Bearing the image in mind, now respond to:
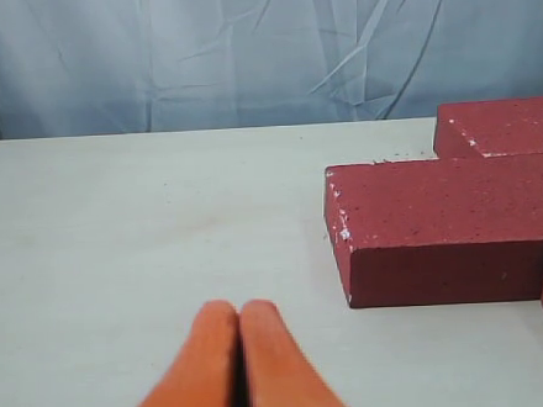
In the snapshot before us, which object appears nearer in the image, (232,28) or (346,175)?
(346,175)

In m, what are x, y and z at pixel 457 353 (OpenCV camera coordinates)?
(0.113, 0.091, 0.384)

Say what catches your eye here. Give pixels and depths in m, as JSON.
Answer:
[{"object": "brick", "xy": [455, 227], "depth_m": 0.413}]

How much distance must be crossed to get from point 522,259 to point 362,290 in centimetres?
10.4

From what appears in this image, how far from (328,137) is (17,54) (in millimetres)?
371

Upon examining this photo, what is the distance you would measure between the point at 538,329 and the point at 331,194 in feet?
0.535

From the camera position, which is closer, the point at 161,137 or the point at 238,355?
the point at 238,355

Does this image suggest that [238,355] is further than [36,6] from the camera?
No

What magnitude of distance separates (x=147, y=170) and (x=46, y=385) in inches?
11.19

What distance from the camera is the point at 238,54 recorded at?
698 mm

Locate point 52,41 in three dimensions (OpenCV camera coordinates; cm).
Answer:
(-25.1, -18.6, 68.0)

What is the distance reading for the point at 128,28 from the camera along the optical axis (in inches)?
26.61

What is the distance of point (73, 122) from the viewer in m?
0.732

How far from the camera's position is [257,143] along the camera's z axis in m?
0.662

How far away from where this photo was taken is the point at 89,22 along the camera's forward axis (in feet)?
2.200

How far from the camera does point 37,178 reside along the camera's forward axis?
60.2 cm

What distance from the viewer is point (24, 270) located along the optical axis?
0.465 metres

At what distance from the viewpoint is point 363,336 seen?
1.306 ft
